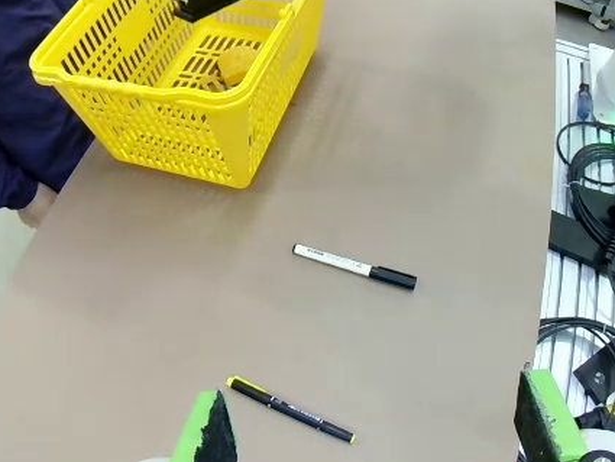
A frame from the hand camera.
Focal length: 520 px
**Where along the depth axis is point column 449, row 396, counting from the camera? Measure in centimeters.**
48.2

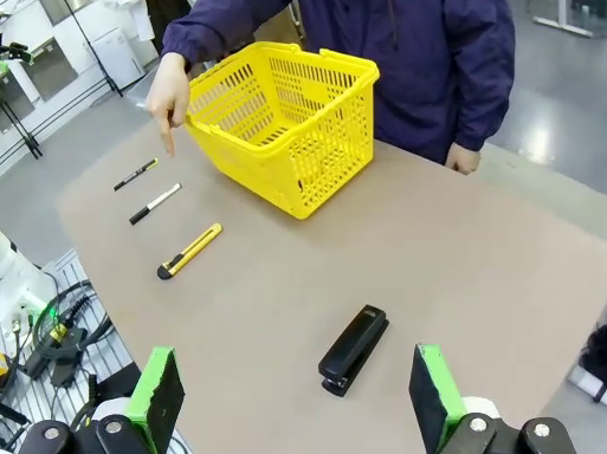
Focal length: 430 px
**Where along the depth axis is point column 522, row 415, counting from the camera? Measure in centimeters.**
42.1

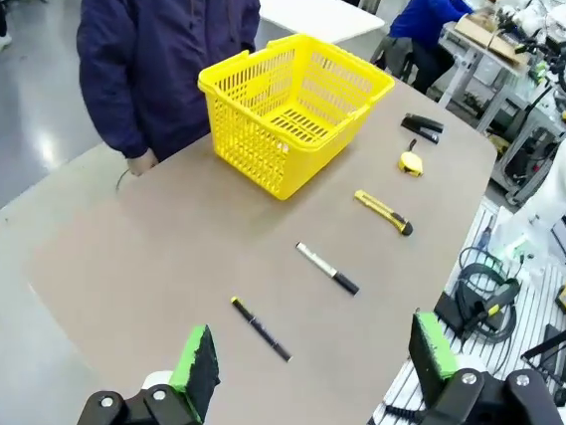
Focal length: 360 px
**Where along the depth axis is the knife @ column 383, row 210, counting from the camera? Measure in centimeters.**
73.8

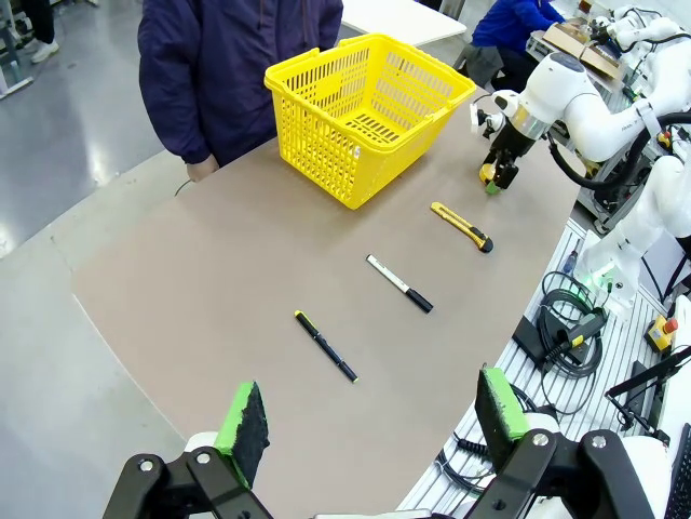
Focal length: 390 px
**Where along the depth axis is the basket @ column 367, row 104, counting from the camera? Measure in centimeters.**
86.0

